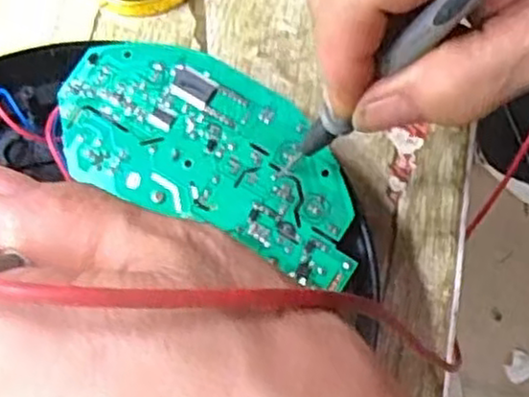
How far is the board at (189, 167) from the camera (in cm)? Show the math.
Edge pixels: (63, 80), (355, 215)
True span ~ 13.1 cm
Span in the image = sqrt((355 - 63)**2 + (215 - 80)**2) = 322 px
Focal length ~ 720 px
Distance = focal length * true span / span in the image = 720 * 13.1 / 322 = 29.3 cm
